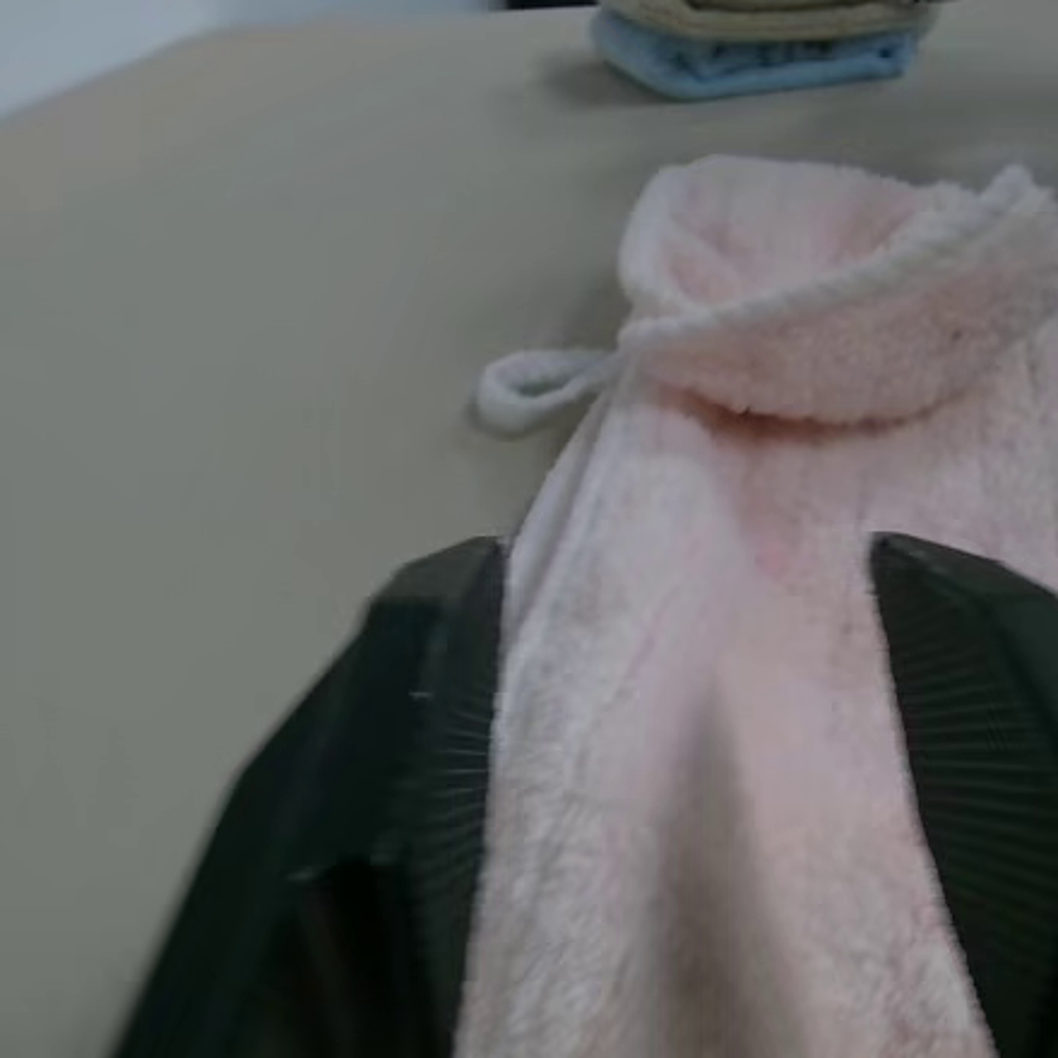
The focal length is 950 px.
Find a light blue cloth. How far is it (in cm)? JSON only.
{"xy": [688, 70], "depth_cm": 47.7}
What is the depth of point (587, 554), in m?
0.153
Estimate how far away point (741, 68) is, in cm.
48.0
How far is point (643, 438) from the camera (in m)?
0.185
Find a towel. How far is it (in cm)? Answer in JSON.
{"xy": [845, 361], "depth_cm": 19.2}
